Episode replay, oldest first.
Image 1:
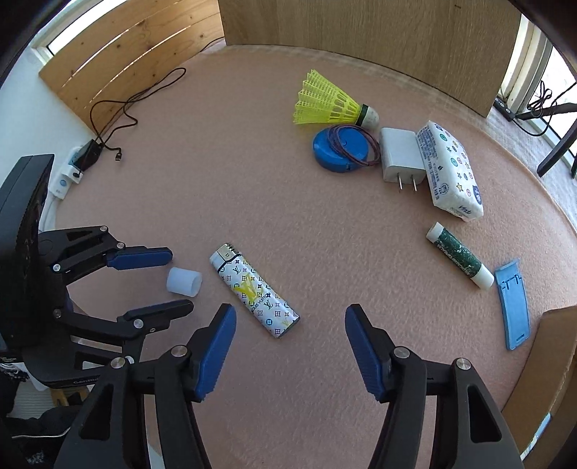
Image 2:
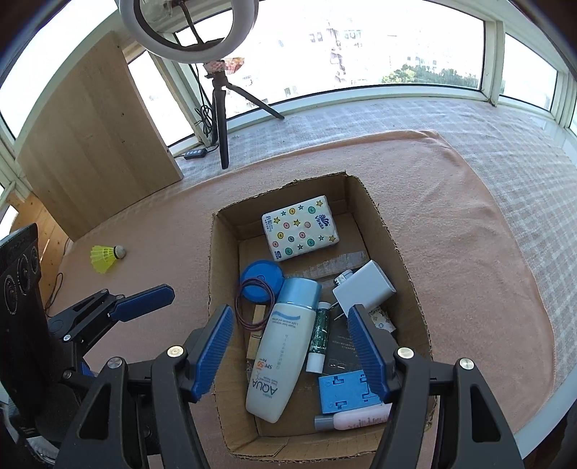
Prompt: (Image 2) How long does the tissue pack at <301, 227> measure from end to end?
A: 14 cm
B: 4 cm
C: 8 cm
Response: C

